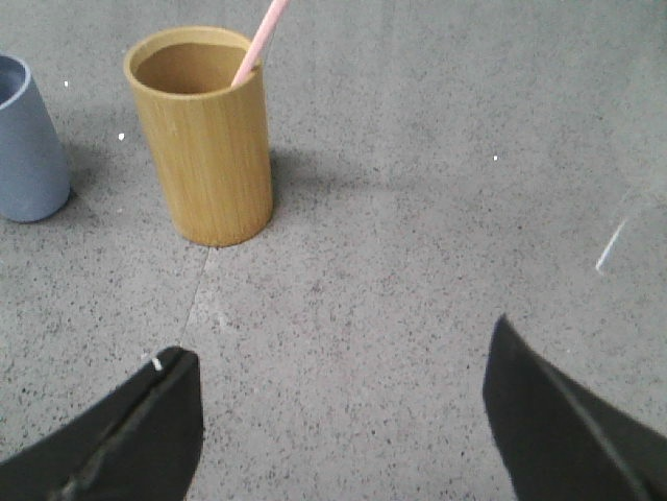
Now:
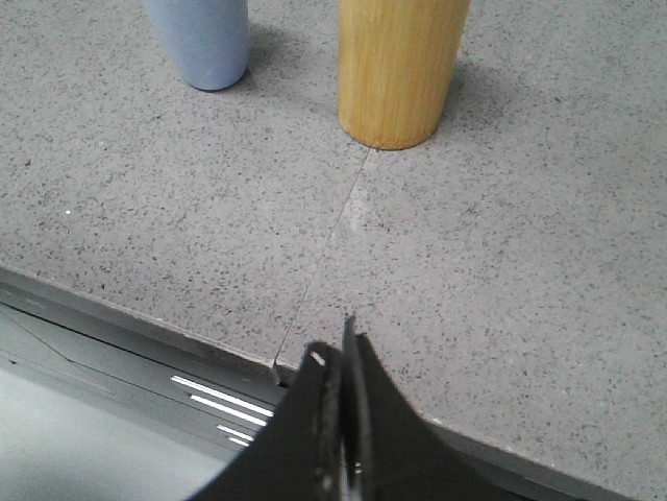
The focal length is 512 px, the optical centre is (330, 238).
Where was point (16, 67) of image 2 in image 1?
out of view
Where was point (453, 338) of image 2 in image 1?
[316, 424]
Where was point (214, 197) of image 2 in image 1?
[45, 335]
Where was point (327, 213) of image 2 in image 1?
[172, 324]
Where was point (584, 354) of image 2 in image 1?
[438, 406]
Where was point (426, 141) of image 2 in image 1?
[264, 230]
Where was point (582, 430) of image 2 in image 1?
[449, 485]
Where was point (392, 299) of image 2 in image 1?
[249, 399]
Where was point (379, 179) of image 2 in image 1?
[222, 276]
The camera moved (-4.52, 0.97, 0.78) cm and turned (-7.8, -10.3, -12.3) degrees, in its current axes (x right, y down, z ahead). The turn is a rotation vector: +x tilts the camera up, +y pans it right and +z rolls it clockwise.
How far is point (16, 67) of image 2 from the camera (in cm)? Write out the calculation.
Match in image 1: out of view, so can't triangulate
Depth by eye ~ 43.6 cm
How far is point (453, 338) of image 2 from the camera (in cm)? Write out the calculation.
Match in image 1: (316, 424)
Lens distortion: small
Corrected for the turn = (316, 424) rotated by (7.8, 10.3, 12.3) degrees = (376, 352)
Disparity in x = 376 - 453 = -77 px
Pixels from centre = 376 - 330 = 46 px
Depth = (focal length * move right - pixels from centre * move ahead) / disparity = (512 * (-4.52) - 46 * 0.78) / (-77) = (-2314.24 - 35.88) / (-77) = -2350.12 / (-77) = 30.5 cm
